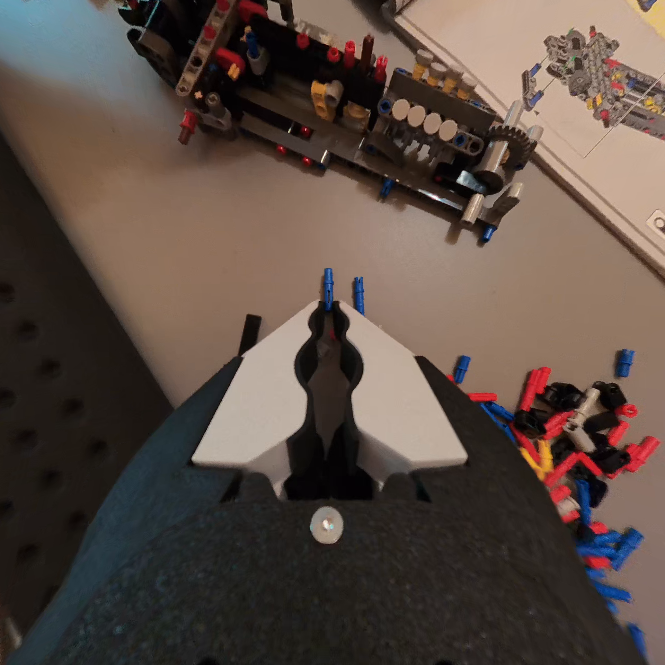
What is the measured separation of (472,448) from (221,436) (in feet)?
0.201

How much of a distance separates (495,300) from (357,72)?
0.138m

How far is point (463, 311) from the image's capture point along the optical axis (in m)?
0.161

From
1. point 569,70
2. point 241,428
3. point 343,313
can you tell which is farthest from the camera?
point 569,70

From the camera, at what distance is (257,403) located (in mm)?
78

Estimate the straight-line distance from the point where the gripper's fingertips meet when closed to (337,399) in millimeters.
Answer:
52

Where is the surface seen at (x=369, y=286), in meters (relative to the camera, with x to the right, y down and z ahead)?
(0.021, -0.026, 0.160)

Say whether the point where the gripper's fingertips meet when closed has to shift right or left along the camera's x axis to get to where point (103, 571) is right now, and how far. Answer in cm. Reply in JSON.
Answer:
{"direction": "left", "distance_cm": 3.8}

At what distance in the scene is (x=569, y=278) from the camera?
16.4 cm

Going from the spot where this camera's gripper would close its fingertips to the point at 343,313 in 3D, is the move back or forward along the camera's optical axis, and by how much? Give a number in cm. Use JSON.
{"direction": "back", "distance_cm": 3.2}

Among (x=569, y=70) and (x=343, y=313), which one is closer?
(x=343, y=313)

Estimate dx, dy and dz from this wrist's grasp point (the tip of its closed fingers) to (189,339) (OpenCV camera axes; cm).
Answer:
(-7.8, 1.9, 0.1)

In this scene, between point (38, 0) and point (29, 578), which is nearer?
point (29, 578)

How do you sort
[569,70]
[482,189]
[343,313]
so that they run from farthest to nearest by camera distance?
[569,70] → [482,189] → [343,313]

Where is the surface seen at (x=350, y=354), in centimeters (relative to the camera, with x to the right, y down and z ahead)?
(0.7, 0.8, 10.1)

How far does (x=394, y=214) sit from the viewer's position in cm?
16.4

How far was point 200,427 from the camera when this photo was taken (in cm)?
7.1

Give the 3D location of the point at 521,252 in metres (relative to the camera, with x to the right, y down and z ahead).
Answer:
(0.112, -0.047, 0.165)

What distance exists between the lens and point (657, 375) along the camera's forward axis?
0.161 metres

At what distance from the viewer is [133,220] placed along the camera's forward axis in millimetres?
158

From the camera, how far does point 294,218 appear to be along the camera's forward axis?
0.162 meters

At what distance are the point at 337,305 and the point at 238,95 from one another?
13.6 centimetres

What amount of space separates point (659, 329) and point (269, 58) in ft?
0.875

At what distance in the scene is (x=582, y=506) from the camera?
14.7 cm

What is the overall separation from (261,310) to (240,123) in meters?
0.107

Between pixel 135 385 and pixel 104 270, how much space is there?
0.069 metres

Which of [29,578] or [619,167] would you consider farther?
[619,167]
